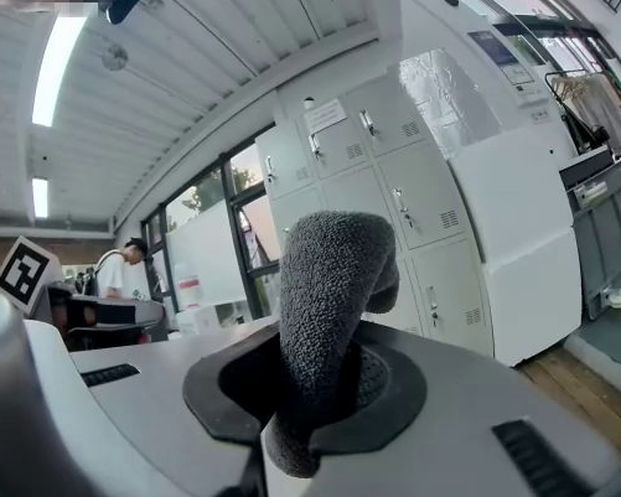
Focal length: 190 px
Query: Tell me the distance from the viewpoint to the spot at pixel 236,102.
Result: 149.8 cm
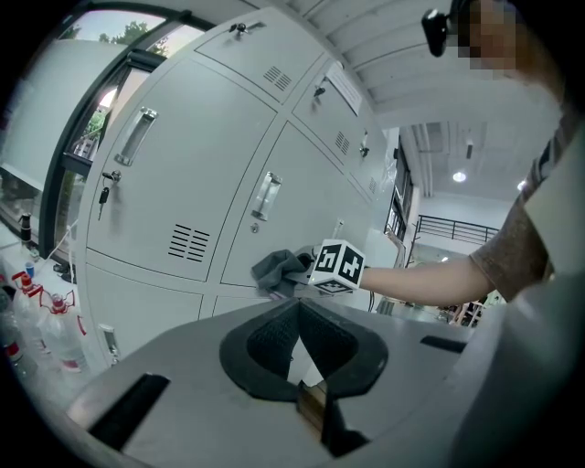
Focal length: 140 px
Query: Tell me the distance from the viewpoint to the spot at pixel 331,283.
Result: 21.9 cm
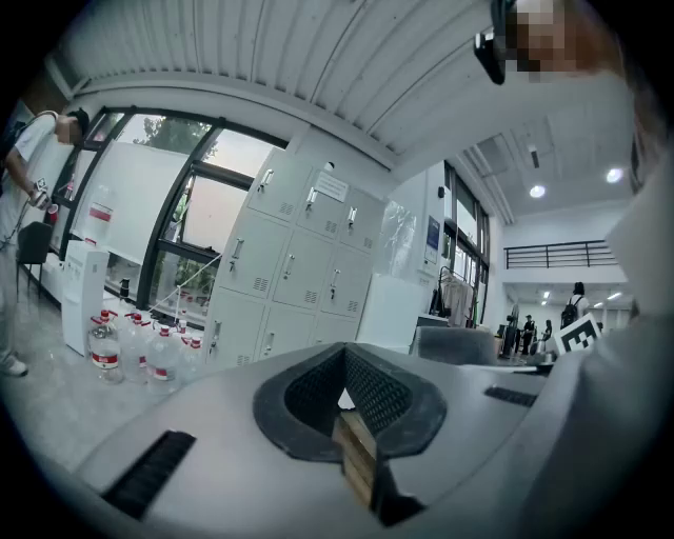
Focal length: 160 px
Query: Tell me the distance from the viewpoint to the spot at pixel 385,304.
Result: 110.8 cm
